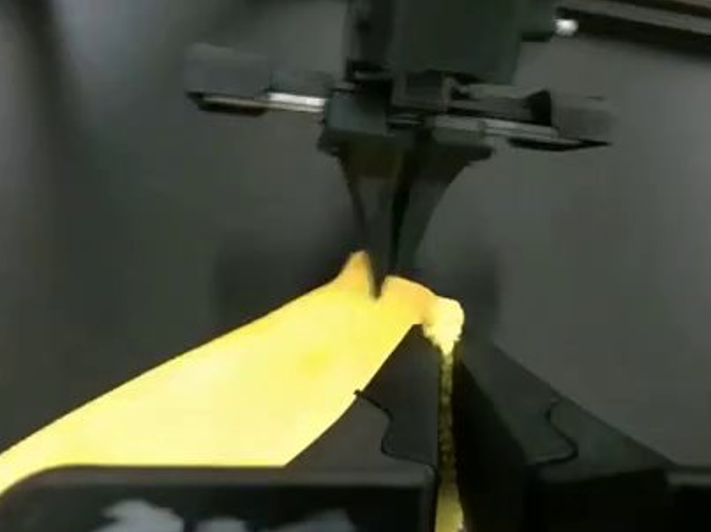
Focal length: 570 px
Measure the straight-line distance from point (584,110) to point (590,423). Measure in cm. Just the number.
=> 21.2
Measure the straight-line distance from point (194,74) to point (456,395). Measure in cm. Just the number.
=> 18.4
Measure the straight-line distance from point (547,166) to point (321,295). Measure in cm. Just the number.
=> 17.9
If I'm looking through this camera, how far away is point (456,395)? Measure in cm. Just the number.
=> 8.7
